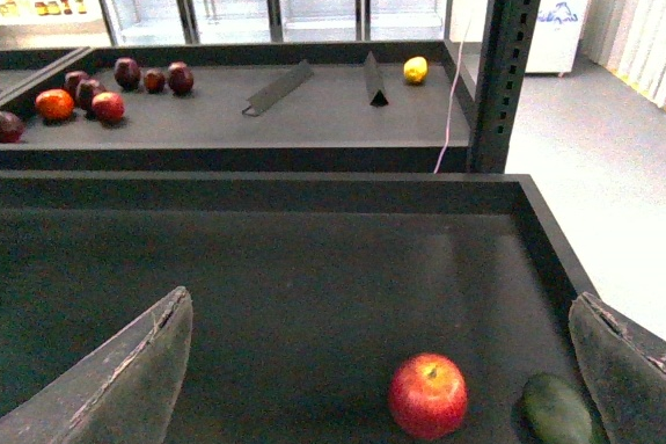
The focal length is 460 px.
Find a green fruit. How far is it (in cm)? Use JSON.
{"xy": [562, 422], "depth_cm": 45.0}
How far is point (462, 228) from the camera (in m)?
0.785
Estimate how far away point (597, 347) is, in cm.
9.0
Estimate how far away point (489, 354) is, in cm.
56.7
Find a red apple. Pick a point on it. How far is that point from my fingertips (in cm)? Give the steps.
Where the fingertips would meet: at (379, 307), depth ≈ 10.0 cm
Red apple: at (426, 395), depth ≈ 46.0 cm
Ahead = object depth − fingertip depth = 46.0 − 10.0 = 36.0 cm
Right of the fingertips ≈ 7.6 cm
Down from the fingertips ≈ 17.0 cm
Total distance = √(ahead² + right² + down²) = √(36.0² + 7.6² + 17.0²) = 40.5 cm
